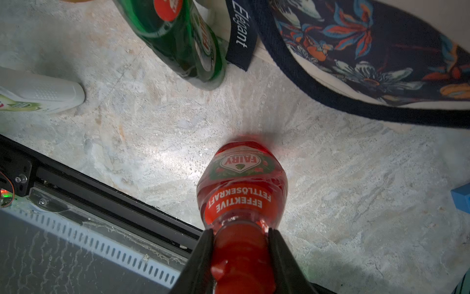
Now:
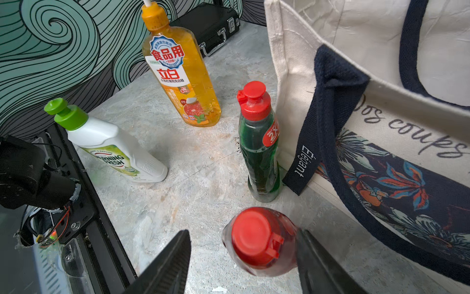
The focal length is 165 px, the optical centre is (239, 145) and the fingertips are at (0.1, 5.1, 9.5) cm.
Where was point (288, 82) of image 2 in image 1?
out of view
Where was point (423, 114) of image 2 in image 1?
out of view
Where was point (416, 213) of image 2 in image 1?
[357, 61]
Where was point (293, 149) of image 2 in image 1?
[226, 9]
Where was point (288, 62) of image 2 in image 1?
out of view
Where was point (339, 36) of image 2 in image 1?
out of view
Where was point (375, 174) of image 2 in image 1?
[321, 24]
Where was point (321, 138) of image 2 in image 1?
out of view
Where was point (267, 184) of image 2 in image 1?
[201, 72]
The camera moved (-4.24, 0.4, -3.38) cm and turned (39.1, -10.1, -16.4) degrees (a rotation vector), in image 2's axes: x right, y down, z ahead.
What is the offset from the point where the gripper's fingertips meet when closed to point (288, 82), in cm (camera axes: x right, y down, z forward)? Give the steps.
In image 1: out of view, so can't triangulate
Depth by eye ≈ 18.7 cm
Right of the camera ≈ 5.6 cm
Down from the camera ≈ -6.7 cm
Offset = (right, down, depth) − fingertips = (5.6, -6.7, 18.7) − (0.1, 5.1, 9.5) = (5.5, -11.8, 9.2) cm
Would closing now pinch that exact spot? no
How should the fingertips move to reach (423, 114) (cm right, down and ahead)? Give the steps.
In image 1: out of view, so can't triangulate
Depth by eye ≈ 10.6 cm
Right of the camera = (x − centre x) × depth ÷ focal length = (423 − 239) × 10.6 ÷ 165 = 11.8 cm
Down from the camera = (y − centre y) × depth ÷ focal length = (114 − 145) × 10.6 ÷ 165 = -2.0 cm
Offset = (right, down, depth) − fingertips = (11.8, -2.0, 10.6) − (0.1, 5.1, 9.5) = (11.7, -7.1, 1.1) cm
Would closing now pinch that exact spot? no
